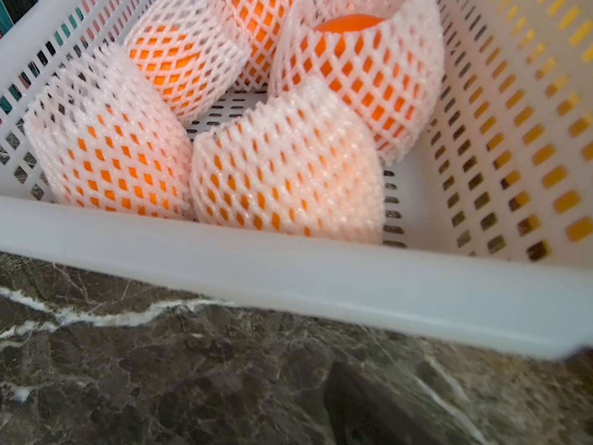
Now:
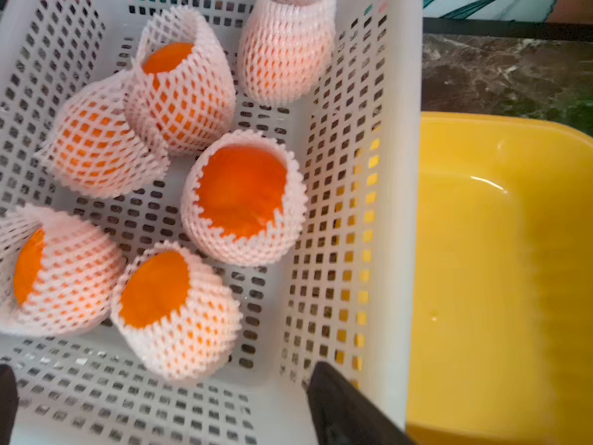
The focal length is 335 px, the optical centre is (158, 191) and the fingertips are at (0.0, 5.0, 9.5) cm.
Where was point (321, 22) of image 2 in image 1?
out of view
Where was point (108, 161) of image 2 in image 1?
[181, 47]
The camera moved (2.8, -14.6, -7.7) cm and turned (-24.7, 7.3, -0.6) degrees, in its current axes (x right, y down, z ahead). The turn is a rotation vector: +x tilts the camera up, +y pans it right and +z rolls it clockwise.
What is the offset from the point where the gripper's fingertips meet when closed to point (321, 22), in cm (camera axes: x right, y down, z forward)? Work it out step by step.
Same point in image 1: out of view, so can't triangulate
Depth: about 22.9 cm
Right of the camera: about 11.2 cm
Down from the camera: about -10.8 cm
Offset = (right, down, depth) - fingertips = (11.2, -10.8, 22.9) - (0.0, 5.0, 9.5) = (11.2, -15.8, 13.4) cm
Would the fingertips close on that exact spot? no
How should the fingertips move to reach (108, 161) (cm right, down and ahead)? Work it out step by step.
Same point in image 1: (181, 47)
Lens distortion: small
Corrected for the turn = (181, 47) rotated by (24.7, -7.3, 0.6) degrees = (141, -180)
Shift in y = -180 - 161 = -341 px
Pixels from centre = -180 - 191 = -371 px
Depth = (focal length * move down - pixels from centre * move ahead) / shift = (335 * (-14.6) - (-371) * (-7.7)) / (-341) = (-4891 - 2856.7) / (-341) = -7747.7 / (-341) = 22.7 cm
Right of the camera = (x - centre x) * depth / focal length = (108 - 158) * 22.7 / 335 = -3.4 cm
Down from the camera = (y - centre y) * depth / focal length = (161 - 191) * 22.7 / 335 = -2.0 cm
Offset = (right, down, depth) - fingertips = (-3.4, -2.0, 22.7) - (0.0, 5.0, 9.5) = (-3.4, -7.0, 13.2) cm
Would the fingertips close on that exact spot? no
